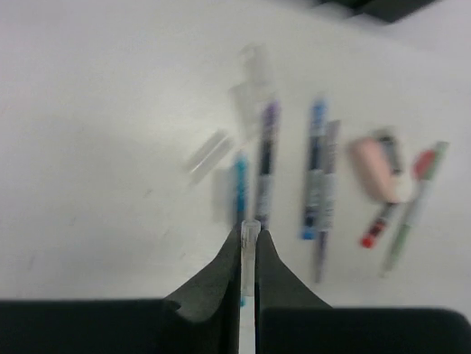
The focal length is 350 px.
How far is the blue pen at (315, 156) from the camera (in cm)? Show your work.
Actual span ≈ 11.9 cm
Endpoints: (309, 240), (320, 97)
Span in pixels = sqrt((320 - 309)^2 + (240 - 97)^2) = 143 px
Distance = focal length * actual span / span in pixels = 350 * 11.9 / 143 = 29.1 cm
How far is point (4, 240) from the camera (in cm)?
21.4
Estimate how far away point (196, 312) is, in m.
0.07
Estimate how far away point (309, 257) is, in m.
0.30
